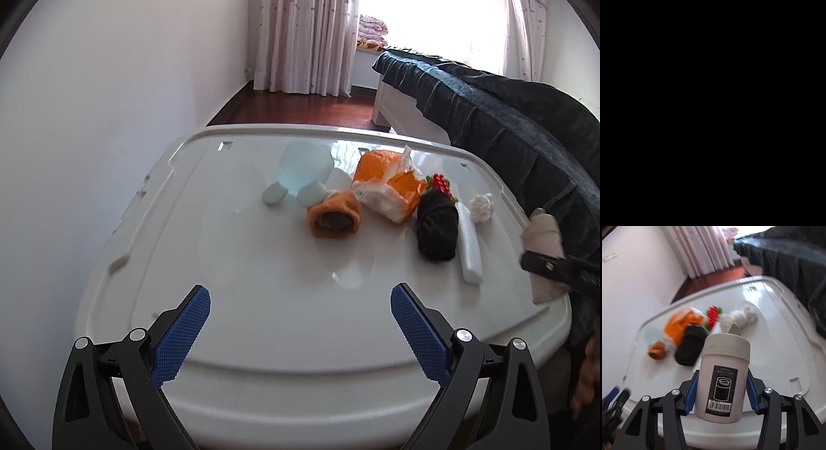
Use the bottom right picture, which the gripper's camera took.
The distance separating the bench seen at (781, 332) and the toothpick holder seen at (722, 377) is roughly 163 millimeters.
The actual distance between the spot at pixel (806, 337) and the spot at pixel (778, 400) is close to 171 millimeters.
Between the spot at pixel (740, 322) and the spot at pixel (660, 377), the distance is 222 millimeters.
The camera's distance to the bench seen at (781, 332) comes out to 176 millimeters.
